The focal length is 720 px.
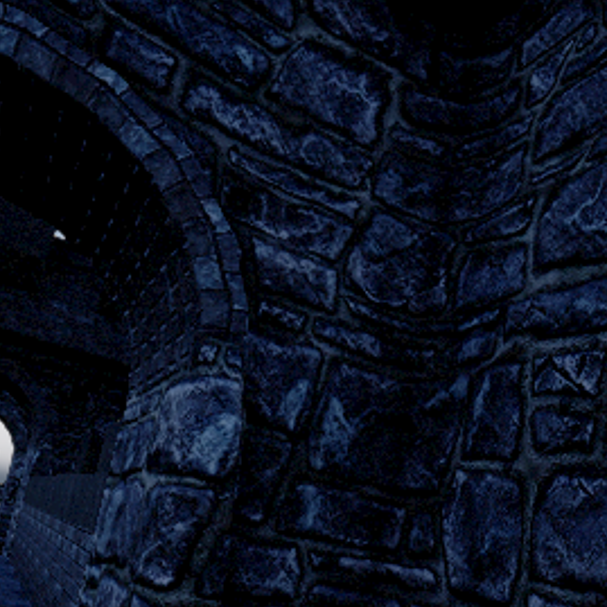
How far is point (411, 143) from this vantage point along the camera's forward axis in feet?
18.4

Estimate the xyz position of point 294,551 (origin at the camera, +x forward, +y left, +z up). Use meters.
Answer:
(4.54, 0.06, -1.63)

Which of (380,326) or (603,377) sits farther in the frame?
(380,326)

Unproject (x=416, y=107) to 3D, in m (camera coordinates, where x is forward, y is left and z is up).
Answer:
(5.69, -0.86, 1.38)

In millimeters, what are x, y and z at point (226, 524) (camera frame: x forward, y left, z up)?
(4162, 450, -1319)

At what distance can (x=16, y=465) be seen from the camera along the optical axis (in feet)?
72.1

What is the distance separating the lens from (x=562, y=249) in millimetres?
4192

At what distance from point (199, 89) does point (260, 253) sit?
106 cm

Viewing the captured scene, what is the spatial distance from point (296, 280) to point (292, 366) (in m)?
0.58

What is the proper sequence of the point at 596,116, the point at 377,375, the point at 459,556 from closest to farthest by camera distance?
the point at 459,556, the point at 596,116, the point at 377,375

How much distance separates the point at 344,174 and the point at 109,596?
10.8 ft

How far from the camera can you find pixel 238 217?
491cm

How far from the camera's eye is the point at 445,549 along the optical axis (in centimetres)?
417

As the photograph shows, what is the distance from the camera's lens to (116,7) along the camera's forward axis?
4.89m

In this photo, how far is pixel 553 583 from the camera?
3.28 m

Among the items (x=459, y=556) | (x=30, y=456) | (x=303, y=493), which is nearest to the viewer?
(x=459, y=556)

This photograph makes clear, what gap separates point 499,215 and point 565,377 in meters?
1.52

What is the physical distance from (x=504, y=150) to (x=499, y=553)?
111 inches

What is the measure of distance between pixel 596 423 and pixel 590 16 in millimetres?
2703

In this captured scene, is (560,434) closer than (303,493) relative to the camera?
Yes

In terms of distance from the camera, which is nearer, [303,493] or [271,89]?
[303,493]

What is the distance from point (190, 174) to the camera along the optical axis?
474 cm

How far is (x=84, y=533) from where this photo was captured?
6624mm
